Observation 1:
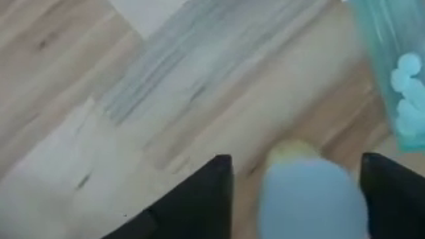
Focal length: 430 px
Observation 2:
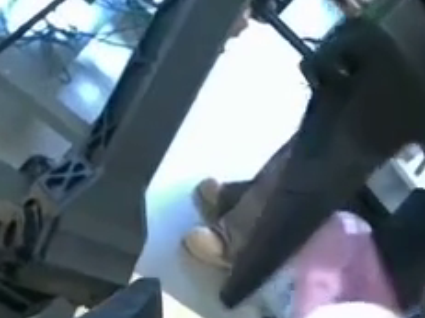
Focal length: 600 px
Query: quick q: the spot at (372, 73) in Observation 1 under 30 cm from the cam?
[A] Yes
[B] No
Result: A
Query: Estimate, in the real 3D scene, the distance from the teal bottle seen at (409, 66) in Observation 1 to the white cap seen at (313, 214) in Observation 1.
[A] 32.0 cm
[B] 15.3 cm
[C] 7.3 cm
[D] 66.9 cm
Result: C
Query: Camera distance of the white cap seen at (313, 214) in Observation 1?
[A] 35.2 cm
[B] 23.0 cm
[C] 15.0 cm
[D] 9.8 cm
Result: D
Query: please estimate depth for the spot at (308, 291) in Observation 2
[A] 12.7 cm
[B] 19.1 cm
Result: A
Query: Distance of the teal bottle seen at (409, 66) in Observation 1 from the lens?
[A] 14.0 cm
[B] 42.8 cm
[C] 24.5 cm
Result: A
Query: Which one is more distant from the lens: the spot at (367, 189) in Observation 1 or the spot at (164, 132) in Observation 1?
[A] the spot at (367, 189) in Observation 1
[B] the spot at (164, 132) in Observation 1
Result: B
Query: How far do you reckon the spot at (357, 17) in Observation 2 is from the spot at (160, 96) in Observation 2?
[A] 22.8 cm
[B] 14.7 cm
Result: A
